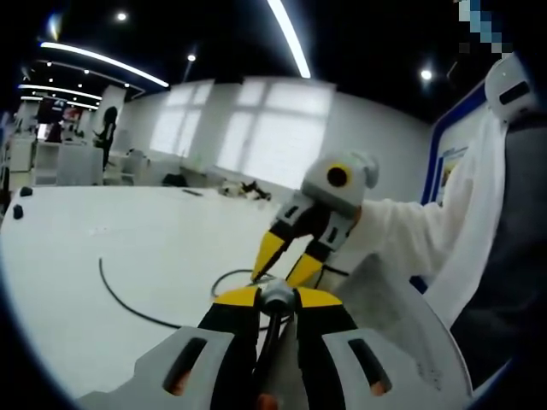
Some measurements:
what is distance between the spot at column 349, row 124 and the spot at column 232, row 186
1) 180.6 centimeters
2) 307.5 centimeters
1)
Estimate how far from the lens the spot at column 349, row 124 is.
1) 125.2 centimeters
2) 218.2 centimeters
2)
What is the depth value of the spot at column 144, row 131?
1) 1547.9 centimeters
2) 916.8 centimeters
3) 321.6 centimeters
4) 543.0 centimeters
3)
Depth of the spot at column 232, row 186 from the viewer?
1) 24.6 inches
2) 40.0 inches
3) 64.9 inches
3)
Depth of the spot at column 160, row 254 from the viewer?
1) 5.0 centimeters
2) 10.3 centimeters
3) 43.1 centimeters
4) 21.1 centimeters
3)
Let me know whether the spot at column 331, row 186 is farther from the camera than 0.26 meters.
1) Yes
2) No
2)
